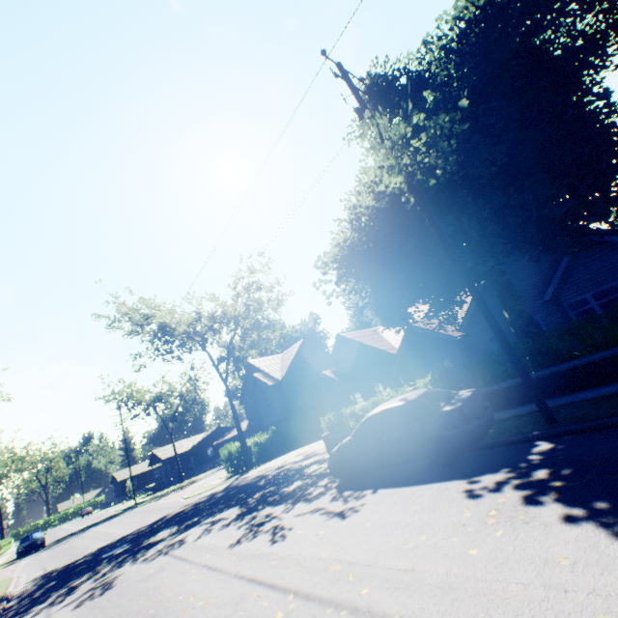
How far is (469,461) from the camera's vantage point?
22.2 feet

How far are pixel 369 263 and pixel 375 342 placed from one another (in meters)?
15.3

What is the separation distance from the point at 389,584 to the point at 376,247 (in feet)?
30.8

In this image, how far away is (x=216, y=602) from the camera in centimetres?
489

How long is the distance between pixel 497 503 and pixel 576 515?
1103 mm

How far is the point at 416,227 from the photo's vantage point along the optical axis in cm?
1118

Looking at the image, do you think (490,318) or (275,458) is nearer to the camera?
(490,318)

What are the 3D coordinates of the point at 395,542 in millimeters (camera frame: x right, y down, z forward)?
(1274, 3437, 4555)

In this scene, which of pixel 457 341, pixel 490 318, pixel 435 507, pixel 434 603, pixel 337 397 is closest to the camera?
pixel 434 603

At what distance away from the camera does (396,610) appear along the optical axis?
3.18m

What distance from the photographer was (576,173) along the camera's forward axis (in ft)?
26.0

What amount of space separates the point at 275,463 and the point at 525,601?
68.5 ft

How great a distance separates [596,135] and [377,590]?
10.1 m

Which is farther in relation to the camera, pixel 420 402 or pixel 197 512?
pixel 197 512

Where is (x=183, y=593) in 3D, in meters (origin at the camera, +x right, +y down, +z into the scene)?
(-2.32, 5.28, 5.74)

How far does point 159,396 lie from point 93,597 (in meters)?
46.7

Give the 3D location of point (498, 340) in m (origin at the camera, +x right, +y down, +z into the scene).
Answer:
(4.46, 0.74, 7.26)

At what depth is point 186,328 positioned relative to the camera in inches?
1089

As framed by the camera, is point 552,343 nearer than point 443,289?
Yes

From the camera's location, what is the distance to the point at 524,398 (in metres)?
9.49

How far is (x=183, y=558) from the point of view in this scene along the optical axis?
795cm

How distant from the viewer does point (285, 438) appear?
2889 centimetres

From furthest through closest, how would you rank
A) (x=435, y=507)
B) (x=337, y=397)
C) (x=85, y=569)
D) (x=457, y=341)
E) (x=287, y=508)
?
(x=337, y=397) → (x=457, y=341) → (x=85, y=569) → (x=287, y=508) → (x=435, y=507)
